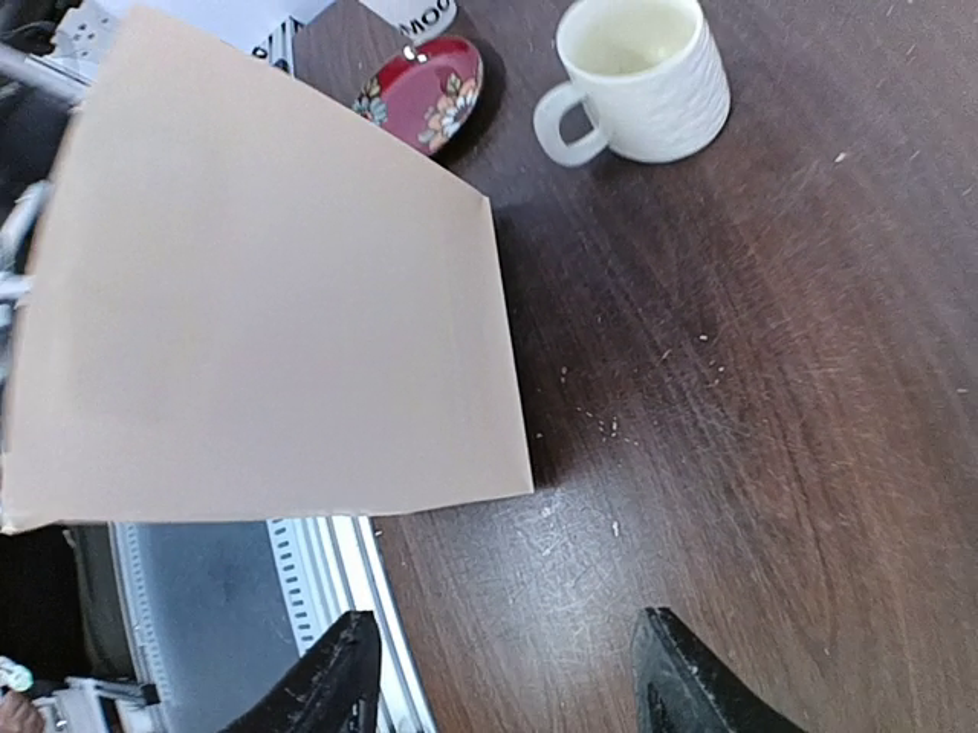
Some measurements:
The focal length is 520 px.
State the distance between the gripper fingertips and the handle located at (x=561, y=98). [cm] 28.6 centimeters away.
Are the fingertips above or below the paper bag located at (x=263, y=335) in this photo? In the photo, the fingertips are below the paper bag located at (x=263, y=335).
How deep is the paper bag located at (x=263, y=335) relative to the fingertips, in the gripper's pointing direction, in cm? The paper bag located at (x=263, y=335) is 10.3 centimeters ahead.
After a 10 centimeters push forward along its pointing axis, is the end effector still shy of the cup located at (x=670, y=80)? yes
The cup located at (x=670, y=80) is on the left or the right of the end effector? Hmm, right.
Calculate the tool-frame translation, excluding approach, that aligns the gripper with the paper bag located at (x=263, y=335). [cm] To line the gripper up with the paper bag located at (x=263, y=335) in its own frame, it should move 8.7 centimeters left and 2.5 centimeters up.
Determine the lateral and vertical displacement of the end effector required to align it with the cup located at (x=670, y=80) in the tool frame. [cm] The sideways and vertical offset from the gripper's axis to the cup located at (x=670, y=80) is 9.3 centimeters right and 13.1 centimeters up.
